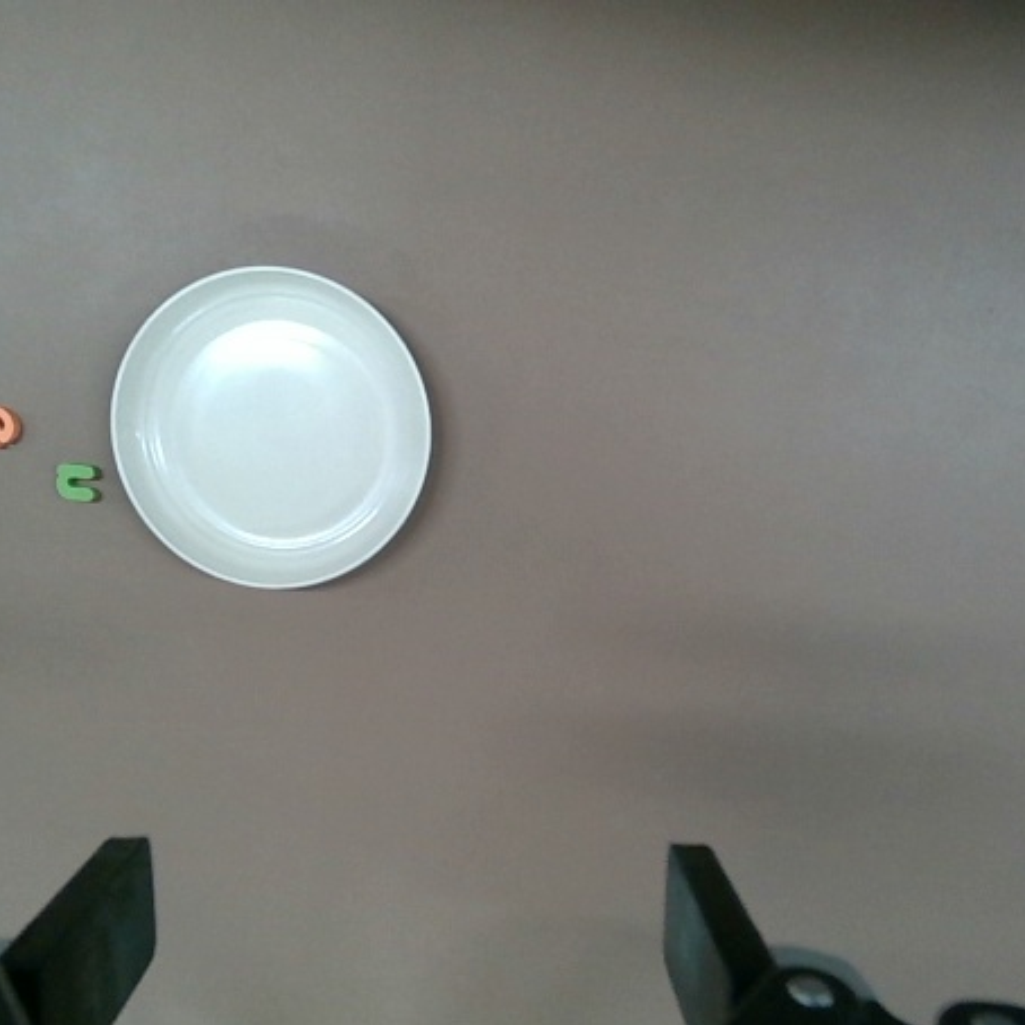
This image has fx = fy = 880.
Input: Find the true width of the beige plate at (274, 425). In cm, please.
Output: 20
